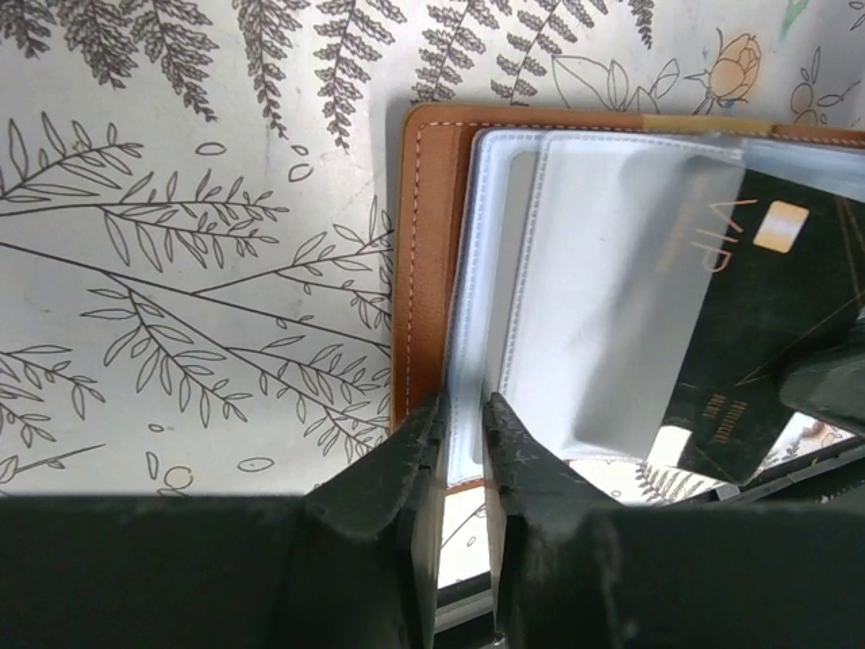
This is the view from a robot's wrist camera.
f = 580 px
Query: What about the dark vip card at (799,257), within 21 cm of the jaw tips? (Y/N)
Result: Y
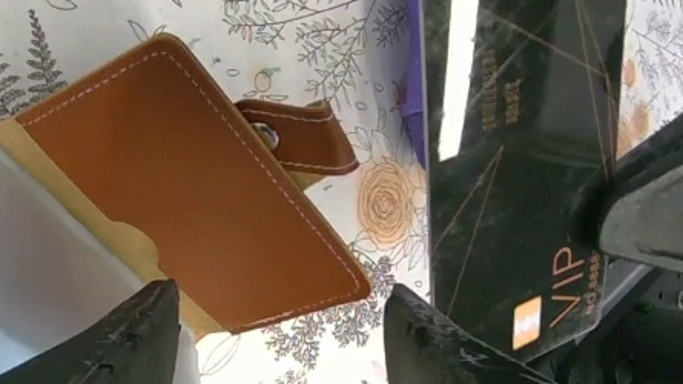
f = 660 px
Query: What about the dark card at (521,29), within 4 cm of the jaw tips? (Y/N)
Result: N
